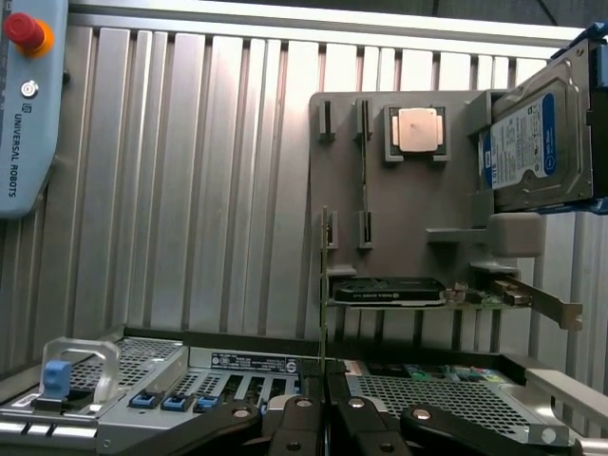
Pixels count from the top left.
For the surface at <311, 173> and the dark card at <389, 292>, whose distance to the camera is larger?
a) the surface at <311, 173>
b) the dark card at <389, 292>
a
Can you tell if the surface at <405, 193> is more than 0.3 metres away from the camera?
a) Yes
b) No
a
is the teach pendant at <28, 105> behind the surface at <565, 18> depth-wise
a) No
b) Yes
a
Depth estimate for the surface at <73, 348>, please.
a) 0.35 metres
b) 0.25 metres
b
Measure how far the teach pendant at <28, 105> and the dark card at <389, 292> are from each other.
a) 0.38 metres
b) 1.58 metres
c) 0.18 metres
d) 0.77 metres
a
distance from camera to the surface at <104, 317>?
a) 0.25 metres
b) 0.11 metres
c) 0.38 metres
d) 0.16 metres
c
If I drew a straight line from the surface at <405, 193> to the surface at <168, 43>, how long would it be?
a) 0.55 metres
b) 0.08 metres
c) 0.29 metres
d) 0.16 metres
c
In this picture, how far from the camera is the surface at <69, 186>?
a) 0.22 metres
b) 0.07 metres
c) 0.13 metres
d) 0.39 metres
d
